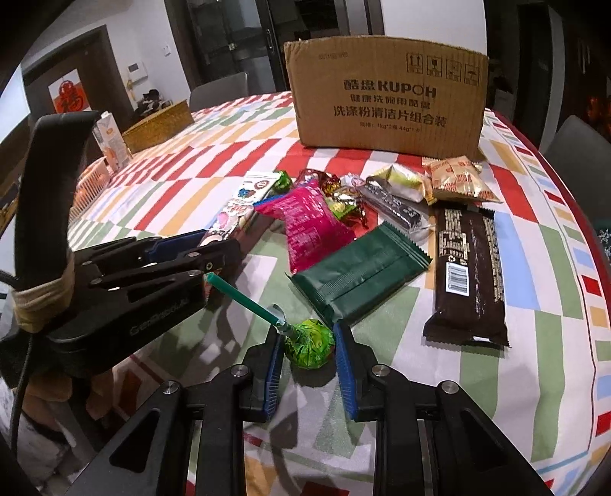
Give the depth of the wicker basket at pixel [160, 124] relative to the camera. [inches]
19.7 inches.
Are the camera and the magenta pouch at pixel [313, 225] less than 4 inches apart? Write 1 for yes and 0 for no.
0
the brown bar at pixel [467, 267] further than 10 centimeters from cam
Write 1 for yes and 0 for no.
1
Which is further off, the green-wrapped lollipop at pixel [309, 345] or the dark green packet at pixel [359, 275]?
The dark green packet.
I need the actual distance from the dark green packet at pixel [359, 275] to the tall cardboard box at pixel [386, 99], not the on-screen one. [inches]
8.1 inches.
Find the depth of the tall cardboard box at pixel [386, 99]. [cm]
20.6 centimeters.
